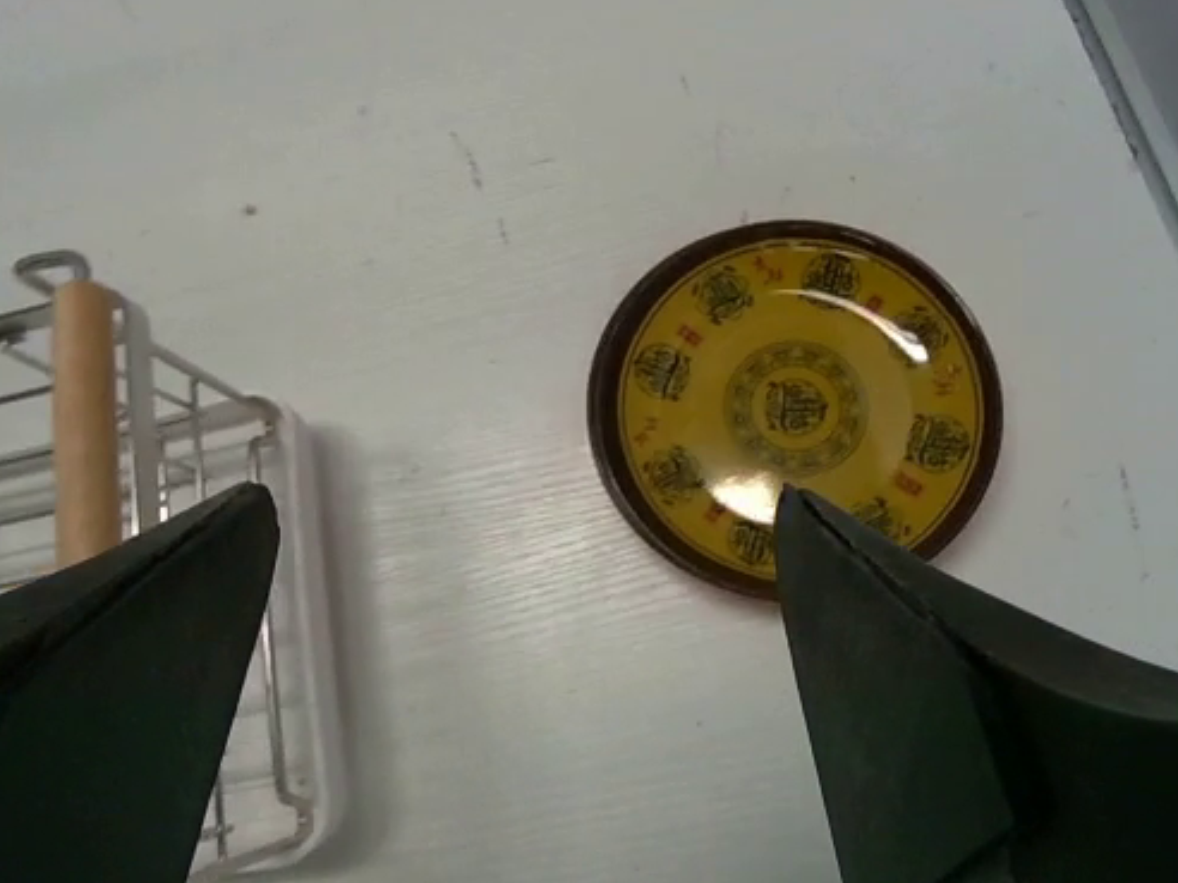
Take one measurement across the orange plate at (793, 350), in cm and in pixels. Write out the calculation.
Real size ~ 15.4 cm
Edges: (597, 454), (988, 351)
Size in pixels = sqrt((988 - 597)**2 + (454 - 351)**2) = 404 px
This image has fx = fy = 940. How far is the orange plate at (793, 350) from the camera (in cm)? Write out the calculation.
Depth = focal length * real size / size in pixels = 940 * 15.4 / 404 = 35.8 cm
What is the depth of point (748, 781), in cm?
34.8
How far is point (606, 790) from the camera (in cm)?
35.5
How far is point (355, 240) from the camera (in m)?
0.439
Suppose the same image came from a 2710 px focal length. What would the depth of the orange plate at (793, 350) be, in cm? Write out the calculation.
Depth = focal length * real size / size in pixels = 2710 * 15.4 / 404 = 103.3 cm
